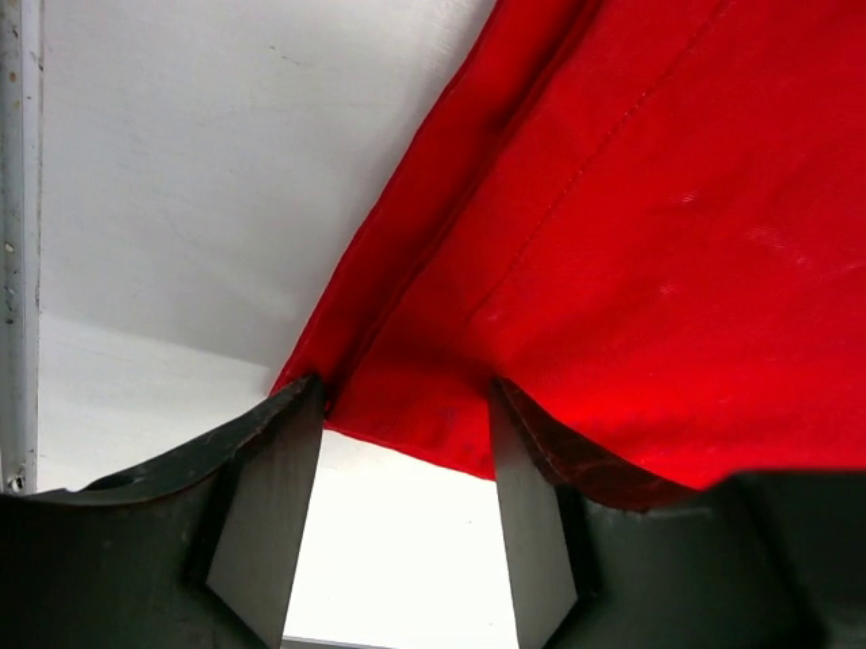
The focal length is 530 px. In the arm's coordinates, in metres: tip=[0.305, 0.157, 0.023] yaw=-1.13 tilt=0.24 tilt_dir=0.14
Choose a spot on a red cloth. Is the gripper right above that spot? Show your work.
Red cloth: pixel (614, 226)
Where the gripper would land: (403, 385)
Error right in the picture ≈ 0.049 m
Error up in the picture ≈ 0.049 m
Picture right, in the arm's axes = (cos(yaw), sin(yaw)) = (cos(-1.13), sin(-1.13)) = (0.427, -0.904)
Picture up, in the arm's axes = (-sin(yaw), cos(yaw)) = (0.904, 0.427)
Move = error right · picture right + error up · picture up = 0.049 · (0.427, -0.904) + 0.049 · (0.904, 0.427) = (0.065, -0.023) m
Target = tip + move = (0.305, 0.157) + (0.065, -0.023) = (0.370, 0.134) m
Length of the move = √(0.065² + (-0.023)²) = 0.069 m
Lined up (within 0.02 m)? 0.069 ≥ 0.02, so no
